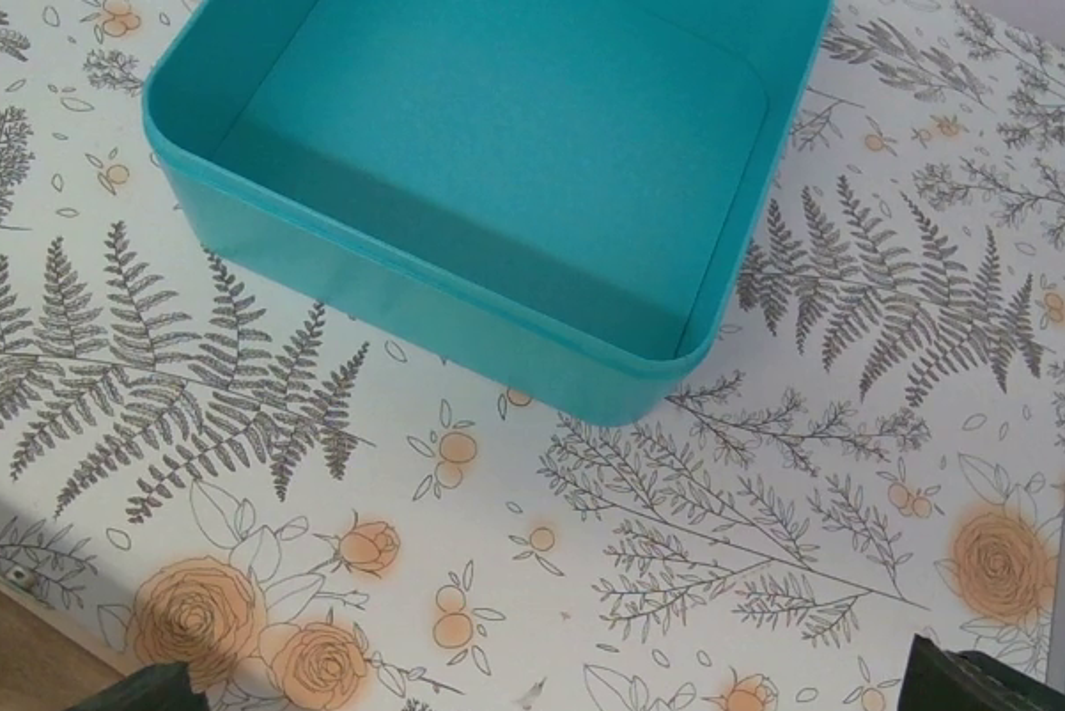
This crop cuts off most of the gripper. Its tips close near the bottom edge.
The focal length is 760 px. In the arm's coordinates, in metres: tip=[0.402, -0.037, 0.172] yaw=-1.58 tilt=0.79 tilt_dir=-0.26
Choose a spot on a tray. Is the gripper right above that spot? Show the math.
Tray: at (481, 164)
Going straight down, the gripper lands at: (460, 689)
Error right in the picture: about -0.001 m
Error up in the picture: about 0.192 m
Picture right, in the arm's axes = (cos(yaw), sin(yaw)) = (cos(-1.58), sin(-1.58)) = (-0.009, -1.000)
Picture up, in the arm's axes = (-sin(yaw), cos(yaw)) = (1.000, -0.009)
Move = error right * picture right + error up * picture up = -0.001 * (-0.009, -1.000) + 0.192 * (1.000, -0.009) = (0.192, -0.001) m
Goal = tip + move = (0.402, -0.037) + (0.192, -0.001) = (0.594, -0.038) m
Length of the move = sqrt(0.192^2 + (-0.001)^2) = 0.192 m
Lined up (within 0.02 m)? 0.192 >= 0.02, so no
